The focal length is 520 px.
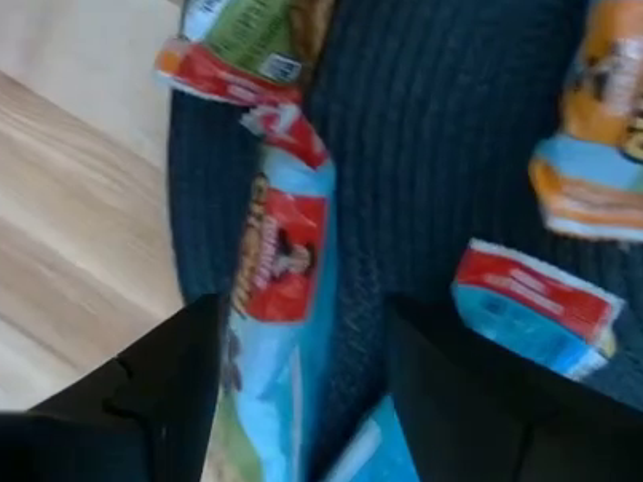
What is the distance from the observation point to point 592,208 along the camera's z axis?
12.5cm

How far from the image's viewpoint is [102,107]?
0.152m

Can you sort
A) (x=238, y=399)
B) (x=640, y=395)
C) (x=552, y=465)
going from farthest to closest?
(x=640, y=395)
(x=238, y=399)
(x=552, y=465)

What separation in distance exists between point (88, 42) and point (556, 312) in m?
0.151

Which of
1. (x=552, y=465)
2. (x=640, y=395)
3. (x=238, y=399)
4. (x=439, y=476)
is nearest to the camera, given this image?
(x=552, y=465)

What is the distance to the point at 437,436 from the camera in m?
0.083

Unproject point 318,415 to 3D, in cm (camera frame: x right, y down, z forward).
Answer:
(-0.1, 5.1, 15.3)

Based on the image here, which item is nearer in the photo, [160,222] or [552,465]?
[552,465]

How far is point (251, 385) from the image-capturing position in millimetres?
128

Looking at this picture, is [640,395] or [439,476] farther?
[640,395]

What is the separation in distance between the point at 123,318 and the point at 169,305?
0.018m

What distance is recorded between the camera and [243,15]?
0.395 ft

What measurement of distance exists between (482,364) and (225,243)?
0.314 feet

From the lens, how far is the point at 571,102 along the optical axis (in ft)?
0.404

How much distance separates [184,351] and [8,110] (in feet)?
0.420

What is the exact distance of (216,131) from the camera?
0.147 meters

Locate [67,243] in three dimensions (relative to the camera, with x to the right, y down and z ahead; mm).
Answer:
(-85, 1, 163)

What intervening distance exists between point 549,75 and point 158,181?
11.1cm

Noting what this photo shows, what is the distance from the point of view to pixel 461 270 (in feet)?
0.471

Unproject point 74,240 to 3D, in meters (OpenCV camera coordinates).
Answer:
(-0.082, 0.000, 0.163)

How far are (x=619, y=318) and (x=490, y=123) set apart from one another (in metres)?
0.062

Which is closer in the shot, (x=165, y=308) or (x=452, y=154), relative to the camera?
(x=452, y=154)

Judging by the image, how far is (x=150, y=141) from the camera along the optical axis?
0.153 metres
